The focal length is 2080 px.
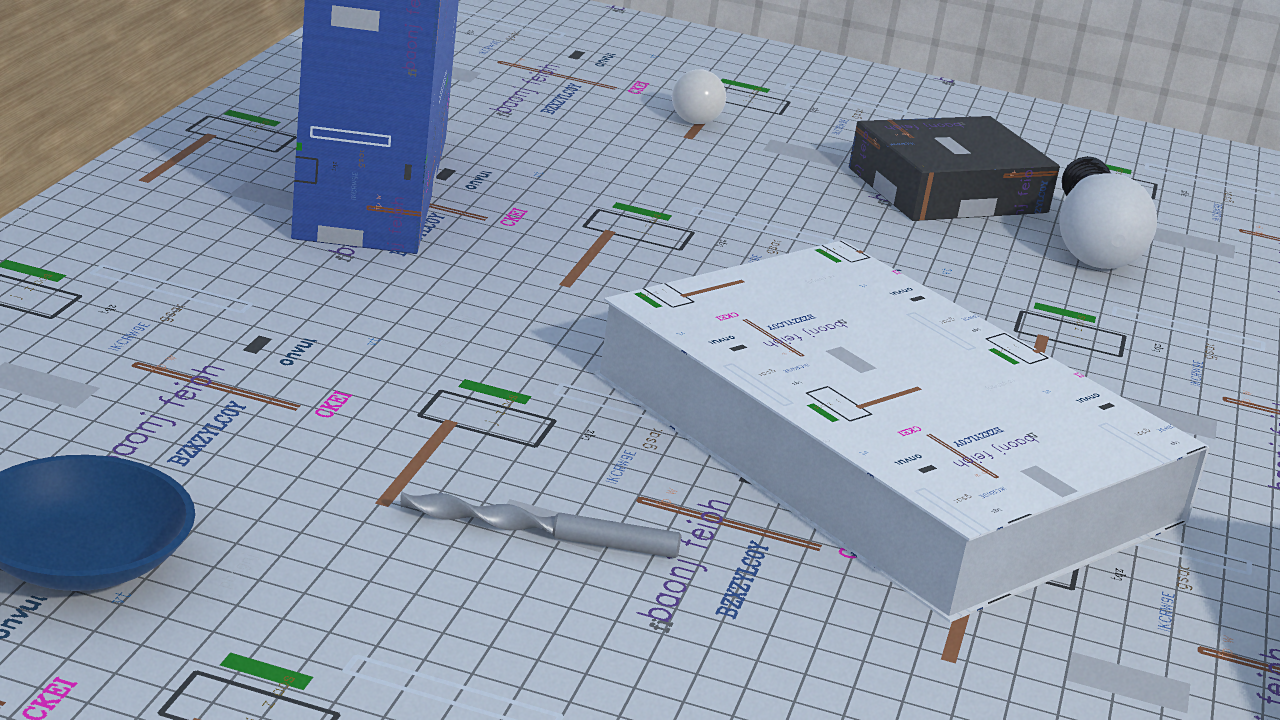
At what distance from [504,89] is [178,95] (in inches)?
96.29

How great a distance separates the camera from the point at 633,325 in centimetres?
85.1

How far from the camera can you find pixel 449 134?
1.092 meters

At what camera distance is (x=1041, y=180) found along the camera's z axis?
109.0 cm

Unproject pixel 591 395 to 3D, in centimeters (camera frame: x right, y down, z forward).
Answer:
(-2.0, 1.5, 85.9)

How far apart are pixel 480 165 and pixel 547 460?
0.956ft

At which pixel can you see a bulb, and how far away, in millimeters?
(1105, 215), 1017 millimeters

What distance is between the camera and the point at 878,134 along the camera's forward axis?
3.592ft

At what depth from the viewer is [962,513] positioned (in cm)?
74.2

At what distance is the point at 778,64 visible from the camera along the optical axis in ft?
4.135

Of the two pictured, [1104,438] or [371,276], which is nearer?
[1104,438]

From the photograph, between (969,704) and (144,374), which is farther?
(144,374)

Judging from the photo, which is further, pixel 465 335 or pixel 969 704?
pixel 465 335

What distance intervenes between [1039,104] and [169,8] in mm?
2875

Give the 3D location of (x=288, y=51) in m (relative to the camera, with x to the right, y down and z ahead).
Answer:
(-0.197, -0.173, 1.171)

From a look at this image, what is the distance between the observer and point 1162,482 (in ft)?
2.642

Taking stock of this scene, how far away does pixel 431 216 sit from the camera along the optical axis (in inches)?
39.25

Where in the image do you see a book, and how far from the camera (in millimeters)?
(901, 423), 796 millimeters

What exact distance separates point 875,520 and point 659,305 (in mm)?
148
